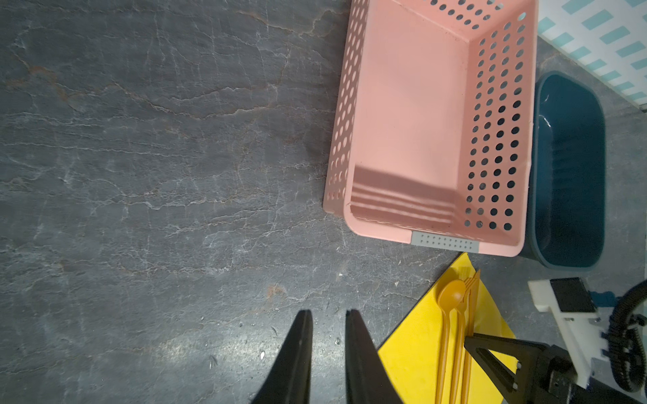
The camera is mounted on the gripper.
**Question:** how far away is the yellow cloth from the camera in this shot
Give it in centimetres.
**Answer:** Roughly 28.1 centimeters from the viewpoint.

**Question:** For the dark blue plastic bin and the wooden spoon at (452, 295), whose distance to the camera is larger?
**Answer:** My answer is the dark blue plastic bin.

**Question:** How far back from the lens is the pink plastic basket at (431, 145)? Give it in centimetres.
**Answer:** Around 30.4 centimeters.

